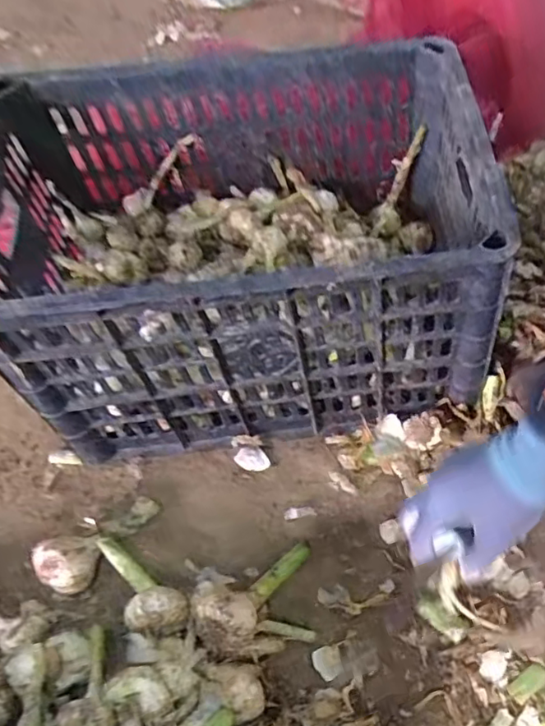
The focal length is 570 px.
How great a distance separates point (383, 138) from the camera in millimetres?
705

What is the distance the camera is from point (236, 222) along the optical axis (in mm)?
674

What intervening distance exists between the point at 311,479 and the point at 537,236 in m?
0.391

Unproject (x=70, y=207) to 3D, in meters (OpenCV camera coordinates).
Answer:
(-0.199, -0.142, 0.729)

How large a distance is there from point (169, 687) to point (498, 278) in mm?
424

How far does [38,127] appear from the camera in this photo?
67.8 cm

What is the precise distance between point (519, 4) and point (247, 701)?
0.915m

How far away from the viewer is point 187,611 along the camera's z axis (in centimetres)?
49.4

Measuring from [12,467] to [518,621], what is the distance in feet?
1.816

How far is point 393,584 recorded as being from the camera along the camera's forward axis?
1.638 ft

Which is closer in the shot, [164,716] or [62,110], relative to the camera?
[164,716]

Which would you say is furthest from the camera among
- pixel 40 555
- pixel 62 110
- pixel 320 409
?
pixel 62 110

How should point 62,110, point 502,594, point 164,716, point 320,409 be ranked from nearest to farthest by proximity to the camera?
point 164,716, point 502,594, point 320,409, point 62,110

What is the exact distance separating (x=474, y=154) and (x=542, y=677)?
1.499 feet

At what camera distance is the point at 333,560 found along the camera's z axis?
1.758 ft

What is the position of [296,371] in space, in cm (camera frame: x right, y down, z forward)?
(2.8, 1.7, 56.4)

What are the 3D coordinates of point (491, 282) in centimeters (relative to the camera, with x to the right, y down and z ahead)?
(18.1, -6.0, 47.2)

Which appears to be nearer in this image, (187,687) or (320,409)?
(187,687)

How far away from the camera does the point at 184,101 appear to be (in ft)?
2.214

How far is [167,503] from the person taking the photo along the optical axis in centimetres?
61.2

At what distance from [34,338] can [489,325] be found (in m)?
0.375

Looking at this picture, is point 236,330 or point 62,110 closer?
point 236,330

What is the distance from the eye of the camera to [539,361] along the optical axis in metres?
0.587
